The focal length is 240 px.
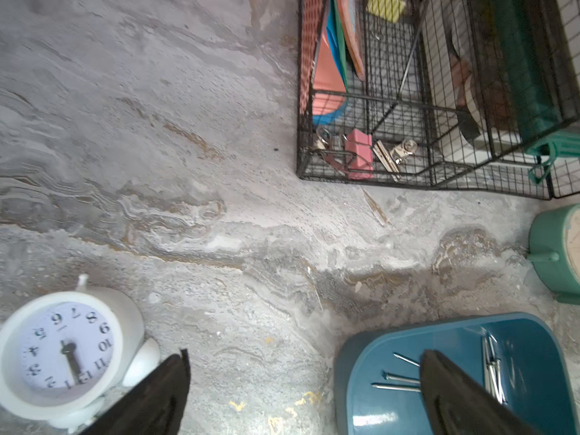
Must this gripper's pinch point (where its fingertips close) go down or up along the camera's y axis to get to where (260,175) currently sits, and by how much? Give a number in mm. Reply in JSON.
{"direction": "up", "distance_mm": 97}

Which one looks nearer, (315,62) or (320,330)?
(315,62)

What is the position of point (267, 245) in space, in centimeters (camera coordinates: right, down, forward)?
(-2.4, 2.9, 27.1)

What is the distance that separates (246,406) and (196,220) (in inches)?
7.12

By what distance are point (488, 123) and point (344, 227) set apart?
17.6 centimetres

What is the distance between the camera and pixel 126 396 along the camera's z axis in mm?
73

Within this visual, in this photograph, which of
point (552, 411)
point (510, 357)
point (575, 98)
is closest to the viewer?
point (575, 98)

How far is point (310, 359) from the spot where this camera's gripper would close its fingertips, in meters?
0.185

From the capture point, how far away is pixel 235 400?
239mm

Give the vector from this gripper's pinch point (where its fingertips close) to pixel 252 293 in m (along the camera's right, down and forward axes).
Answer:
(-0.045, 0.024, 0.165)

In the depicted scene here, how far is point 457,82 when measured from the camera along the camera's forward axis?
283 millimetres

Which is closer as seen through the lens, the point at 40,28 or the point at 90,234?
the point at 90,234

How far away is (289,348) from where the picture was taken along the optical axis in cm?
25.5

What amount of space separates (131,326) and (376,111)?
0.349m

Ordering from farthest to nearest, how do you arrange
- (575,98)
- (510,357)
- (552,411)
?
(510,357), (552,411), (575,98)

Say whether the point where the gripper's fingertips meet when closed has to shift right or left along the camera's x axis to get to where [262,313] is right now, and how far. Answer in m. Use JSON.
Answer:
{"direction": "left", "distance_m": 0.035}

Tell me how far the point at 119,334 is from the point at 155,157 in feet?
0.537

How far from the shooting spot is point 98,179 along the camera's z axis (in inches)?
10.23

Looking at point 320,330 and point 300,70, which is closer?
point 320,330

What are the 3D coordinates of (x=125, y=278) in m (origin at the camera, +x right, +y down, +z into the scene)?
(-0.158, 0.056, 0.246)

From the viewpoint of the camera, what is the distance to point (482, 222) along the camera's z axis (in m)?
0.319

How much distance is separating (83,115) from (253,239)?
0.701ft

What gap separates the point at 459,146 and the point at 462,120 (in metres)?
0.032

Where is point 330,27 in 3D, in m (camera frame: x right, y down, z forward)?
(0.036, -0.156, 0.212)

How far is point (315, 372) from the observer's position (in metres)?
0.254

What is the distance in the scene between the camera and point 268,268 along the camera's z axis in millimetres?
267

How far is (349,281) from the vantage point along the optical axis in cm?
27.7
